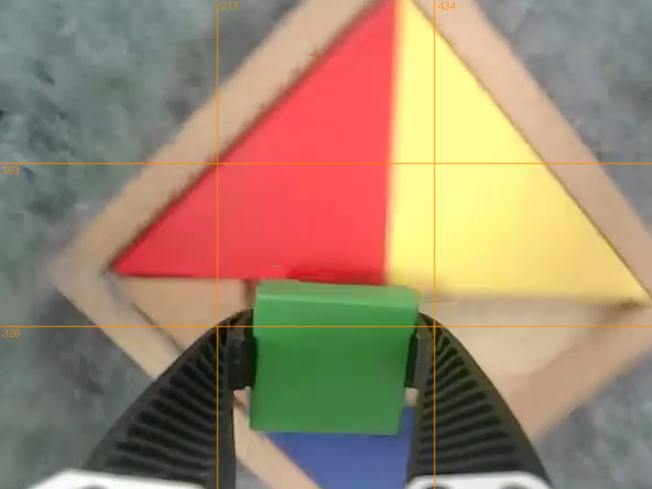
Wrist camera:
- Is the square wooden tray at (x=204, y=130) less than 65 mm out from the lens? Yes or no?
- no
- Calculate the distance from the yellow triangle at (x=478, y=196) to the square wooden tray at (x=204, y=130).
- About 71 mm apart.
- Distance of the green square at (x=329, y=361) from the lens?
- About 110 mm.
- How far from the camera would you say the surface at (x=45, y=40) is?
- Approximately 127 mm.
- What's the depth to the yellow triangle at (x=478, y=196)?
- It's 126 mm away.
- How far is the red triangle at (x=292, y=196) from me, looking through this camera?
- It's about 125 mm away.
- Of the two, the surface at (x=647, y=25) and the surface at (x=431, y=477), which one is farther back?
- The surface at (x=647, y=25), by depth.
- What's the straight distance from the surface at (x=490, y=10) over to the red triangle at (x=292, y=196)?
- Around 69 mm, point to point.
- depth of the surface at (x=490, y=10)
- Roughly 125 mm from the viewpoint.
